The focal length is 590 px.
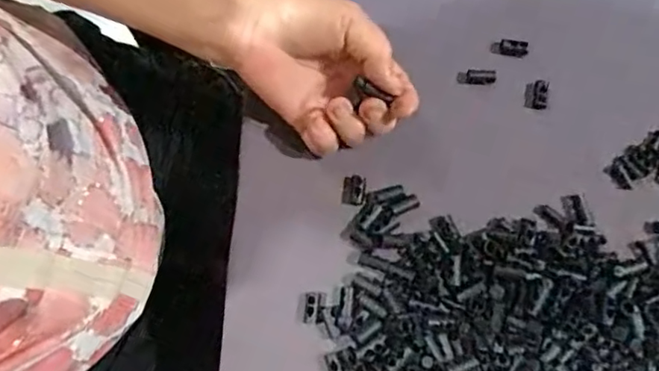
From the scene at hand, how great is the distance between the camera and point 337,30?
13.15 inches

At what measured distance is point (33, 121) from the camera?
0.337 m

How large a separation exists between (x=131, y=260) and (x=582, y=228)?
11.19 inches

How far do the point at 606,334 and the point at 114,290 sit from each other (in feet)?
0.974

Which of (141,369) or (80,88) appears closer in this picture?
(80,88)

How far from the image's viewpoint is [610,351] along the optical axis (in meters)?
0.351

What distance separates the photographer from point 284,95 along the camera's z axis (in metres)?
0.356

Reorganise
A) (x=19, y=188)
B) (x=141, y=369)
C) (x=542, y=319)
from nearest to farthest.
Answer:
(x=19, y=188) → (x=542, y=319) → (x=141, y=369)

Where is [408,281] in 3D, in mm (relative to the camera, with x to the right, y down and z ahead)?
(47, 57, 359)

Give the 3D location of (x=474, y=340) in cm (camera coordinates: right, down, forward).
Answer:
(8.3, 8.9, 34.8)

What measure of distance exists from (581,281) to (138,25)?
30.7cm

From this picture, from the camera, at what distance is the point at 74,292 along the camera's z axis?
0.360m

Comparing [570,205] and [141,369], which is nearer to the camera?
[570,205]

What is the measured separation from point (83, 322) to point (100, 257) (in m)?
0.040

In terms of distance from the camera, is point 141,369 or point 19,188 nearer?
point 19,188

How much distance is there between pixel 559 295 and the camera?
1.167ft

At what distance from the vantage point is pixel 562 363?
34.7cm

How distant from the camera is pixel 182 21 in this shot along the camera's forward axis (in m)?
0.339

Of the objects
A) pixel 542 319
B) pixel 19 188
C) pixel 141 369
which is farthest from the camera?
pixel 141 369

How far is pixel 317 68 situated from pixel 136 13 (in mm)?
113

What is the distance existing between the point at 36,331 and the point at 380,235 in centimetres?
21.5

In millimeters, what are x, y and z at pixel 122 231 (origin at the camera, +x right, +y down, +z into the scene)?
(-133, 29, 377)

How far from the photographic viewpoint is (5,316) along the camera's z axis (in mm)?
298
